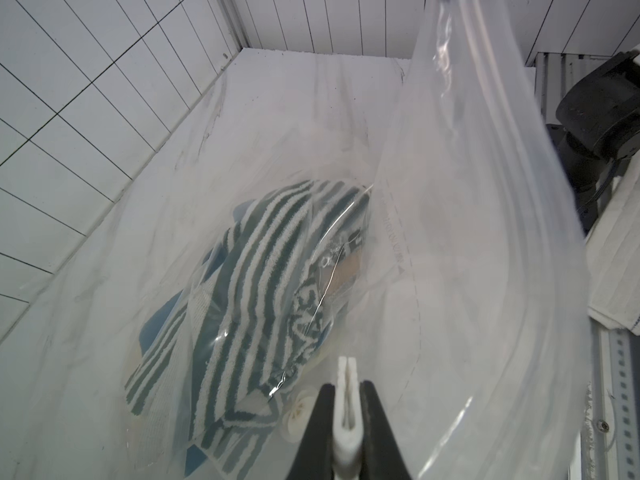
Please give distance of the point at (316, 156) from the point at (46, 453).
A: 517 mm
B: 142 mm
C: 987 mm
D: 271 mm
A

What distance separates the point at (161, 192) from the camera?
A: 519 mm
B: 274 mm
A

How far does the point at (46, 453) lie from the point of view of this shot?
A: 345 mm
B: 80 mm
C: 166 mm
A

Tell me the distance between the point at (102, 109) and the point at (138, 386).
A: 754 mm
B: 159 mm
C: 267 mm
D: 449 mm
D

